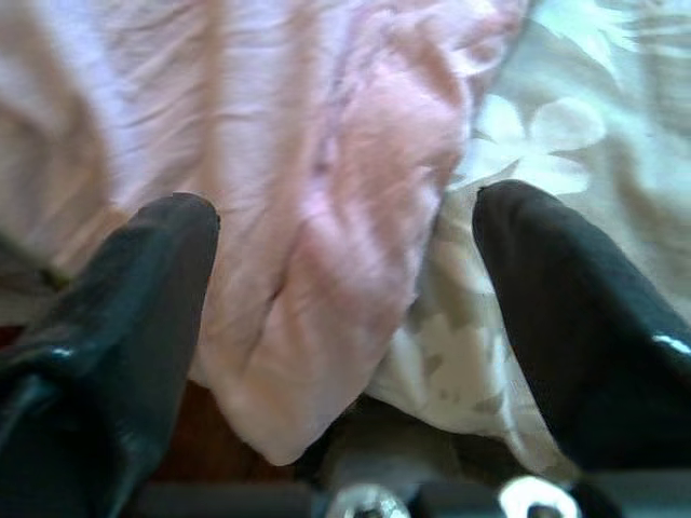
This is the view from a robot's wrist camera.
**is the spot at (581, 165) closer than 59 mm to the camera**
No

**Where along the depth axis is the spot at (667, 63), counting from the camera?**
151 mm

**What's the distance to the floral bedsheet at pixel (563, 161) from the camera position?**
147 mm

